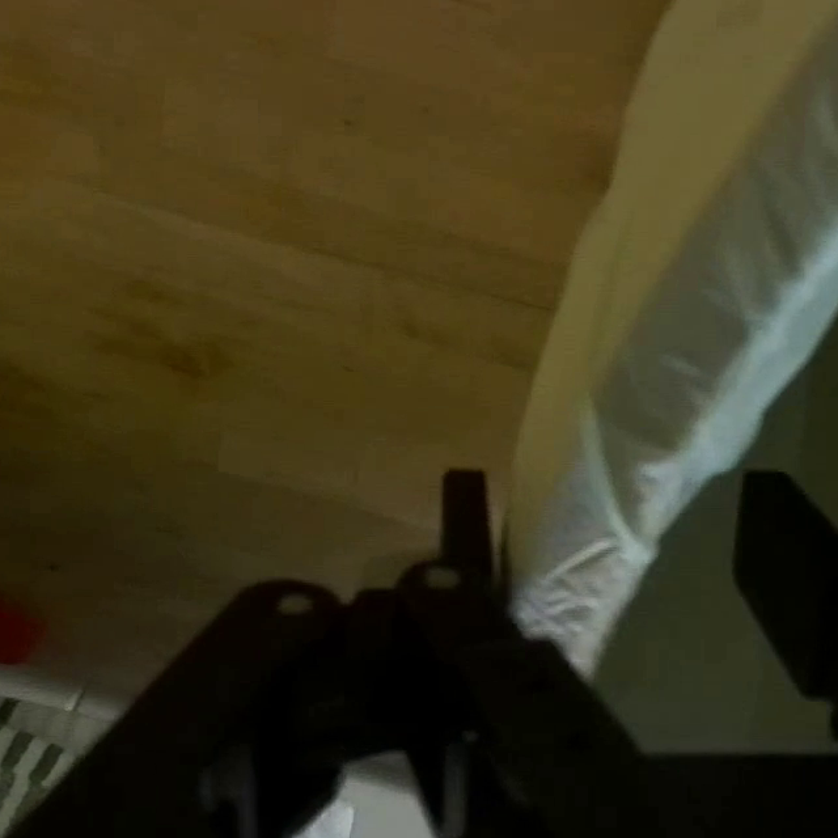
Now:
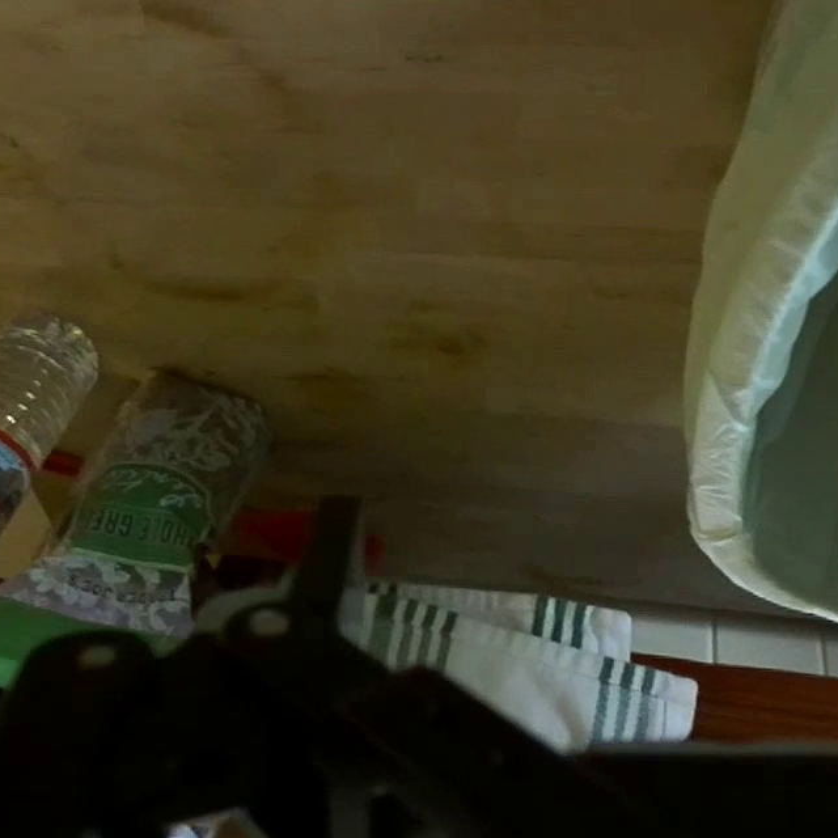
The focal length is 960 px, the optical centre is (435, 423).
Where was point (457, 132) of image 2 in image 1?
[239, 23]
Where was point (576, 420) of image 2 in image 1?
[341, 507]
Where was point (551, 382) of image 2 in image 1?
[316, 446]
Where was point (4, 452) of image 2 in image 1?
out of view
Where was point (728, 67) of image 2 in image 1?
[653, 16]
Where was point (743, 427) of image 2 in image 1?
[638, 552]
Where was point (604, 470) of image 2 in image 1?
[366, 584]
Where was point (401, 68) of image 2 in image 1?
out of view
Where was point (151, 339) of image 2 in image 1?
out of view
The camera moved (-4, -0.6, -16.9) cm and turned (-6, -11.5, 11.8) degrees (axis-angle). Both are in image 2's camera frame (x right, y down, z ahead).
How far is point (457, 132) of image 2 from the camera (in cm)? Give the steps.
In image 1: (239, 23)
Lens distortion: small
Corrected for the turn = (239, 23) rotated by (6, 11.5, -11.8) degrees = (340, -56)
Disparity in y = -56 − 132 = -188 px
Pixels from centre = -56 − 423 = -479 px
Depth = (focal length × move down − pixels from centre × move ahead) / disparity = (960 × (-0.6) − (-479) × (-16.9)) / (-188) = (-576 − 8095.1) / (-188) = -8671.1 / (-188) = 46.1 cm
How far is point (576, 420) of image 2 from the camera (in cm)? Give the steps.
In image 1: (341, 507)
Lens distortion: small
Corrected for the turn = (341, 507) rotated by (6, 11.5, -11.8) degrees = (542, 404)
Disparity in x = 542 − 576 = -34 px
Pixels from centre = 542 − 435 = 107 px
Depth = (focal length × move right − pixels from centre × move ahead) / disparity = (960 × (-4) − 107 × (-16.9)) / (-34) = (-3840 − (-1808.3)) / (-34) = -2031.7 / (-34) = 59.8 cm
